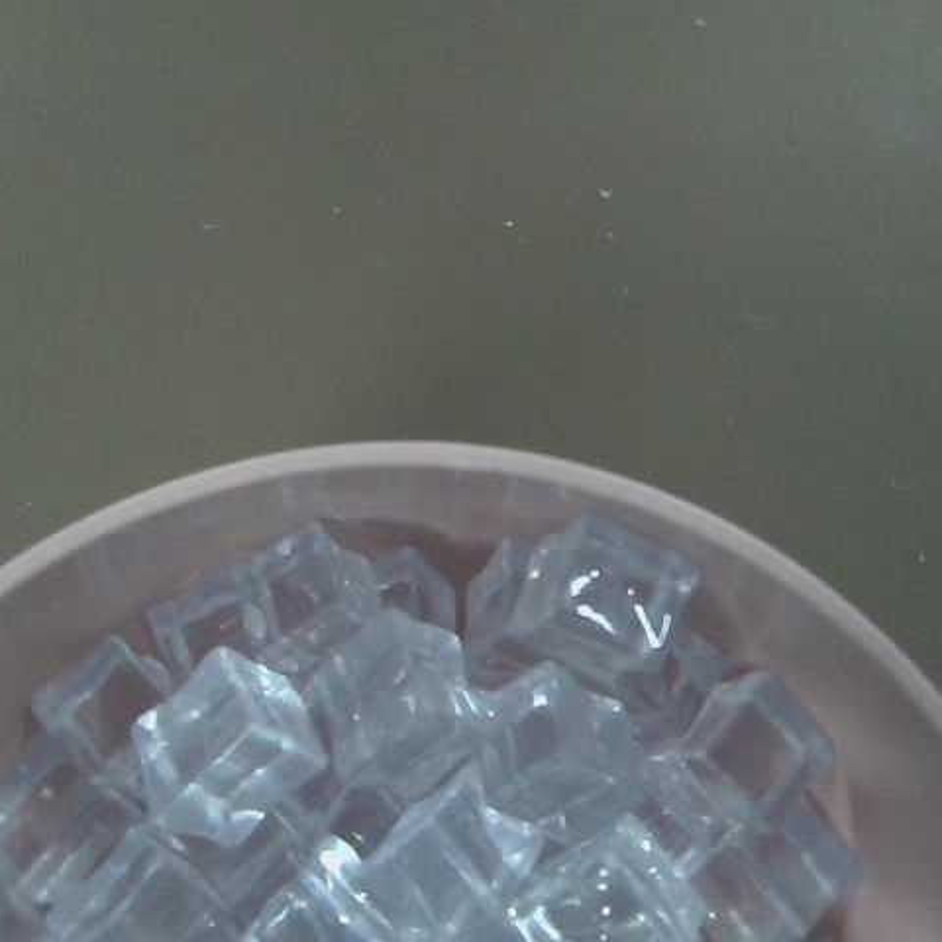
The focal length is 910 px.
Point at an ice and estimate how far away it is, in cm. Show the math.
Pixel: (228, 746)
Endpoints: (151, 810), (293, 687)
Size in the image = sqrt((293 - 151)^2 + (810 - 687)^2) = 188 px
Physical size ≈ 3.5 cm
Distance = focal length * physical size / size in the image = 910 * 3.5 / 188 = 16.9 cm
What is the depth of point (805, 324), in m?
0.228
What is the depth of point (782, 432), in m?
0.228
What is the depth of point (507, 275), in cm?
22.7
